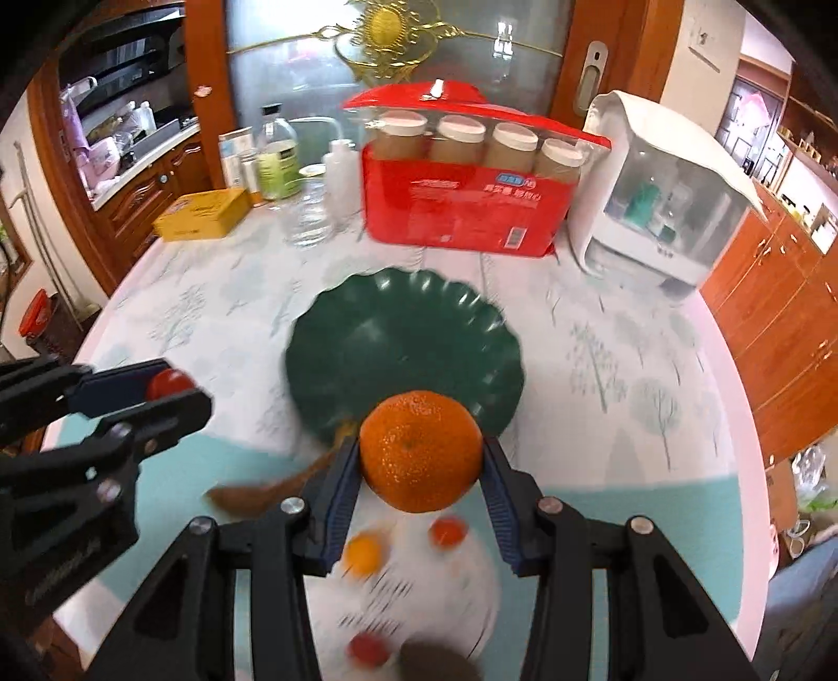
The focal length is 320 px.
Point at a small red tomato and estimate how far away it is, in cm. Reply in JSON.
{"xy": [449, 530], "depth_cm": 22.7}
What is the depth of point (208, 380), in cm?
30.4
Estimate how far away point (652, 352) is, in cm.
37.7
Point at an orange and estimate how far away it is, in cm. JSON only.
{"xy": [420, 438], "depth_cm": 10.1}
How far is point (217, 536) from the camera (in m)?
0.062
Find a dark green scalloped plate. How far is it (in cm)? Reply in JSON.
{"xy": [391, 332], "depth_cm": 34.9}
